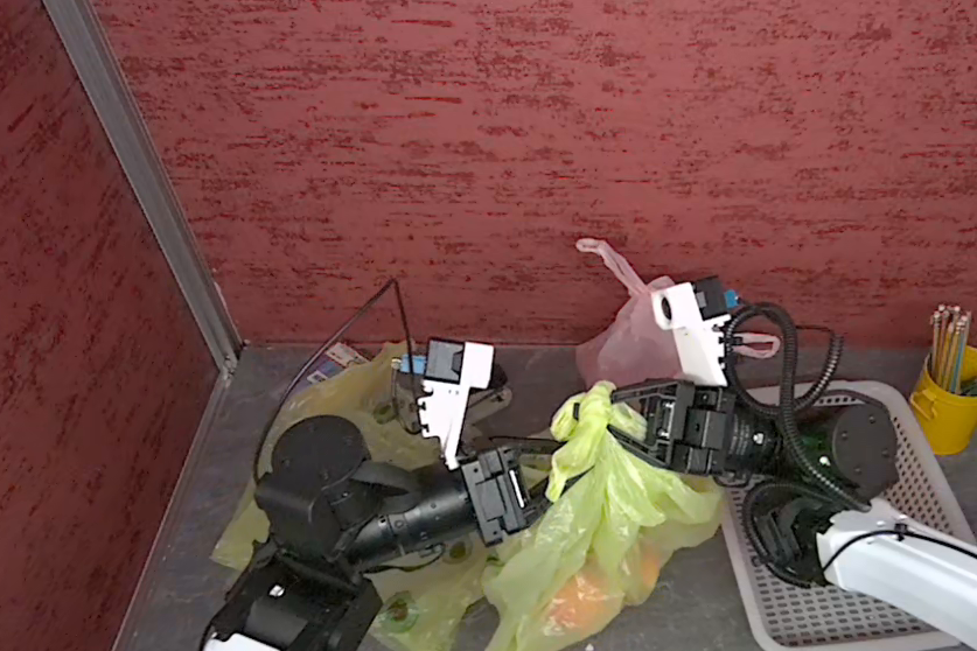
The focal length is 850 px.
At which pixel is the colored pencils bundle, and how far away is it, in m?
(950, 324), 1.024 m
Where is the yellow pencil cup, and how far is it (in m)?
(955, 422), 1.071 m
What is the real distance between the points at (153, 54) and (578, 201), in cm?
50.0
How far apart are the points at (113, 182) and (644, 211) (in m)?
0.633
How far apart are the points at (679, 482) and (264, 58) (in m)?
0.684
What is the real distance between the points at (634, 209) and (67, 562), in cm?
76.4
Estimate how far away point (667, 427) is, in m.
0.616
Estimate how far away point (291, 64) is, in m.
0.933
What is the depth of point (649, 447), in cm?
61.3
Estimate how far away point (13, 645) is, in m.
0.813
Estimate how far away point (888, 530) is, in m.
0.613
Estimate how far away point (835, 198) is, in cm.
106.3
